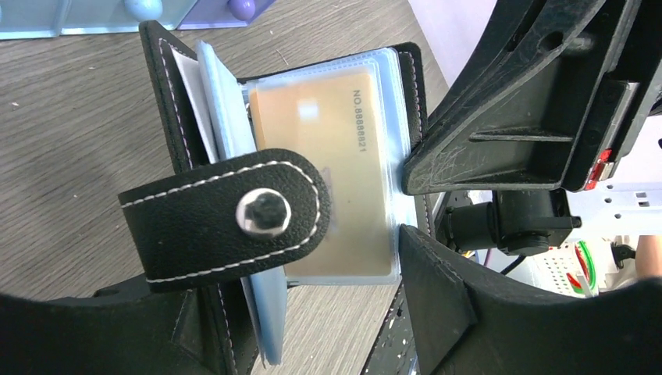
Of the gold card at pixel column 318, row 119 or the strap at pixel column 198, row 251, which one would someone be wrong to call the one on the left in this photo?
The gold card
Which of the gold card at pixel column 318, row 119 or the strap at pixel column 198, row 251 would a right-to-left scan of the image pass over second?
The strap
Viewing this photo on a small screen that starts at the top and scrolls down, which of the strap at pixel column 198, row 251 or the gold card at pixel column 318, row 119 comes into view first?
The gold card
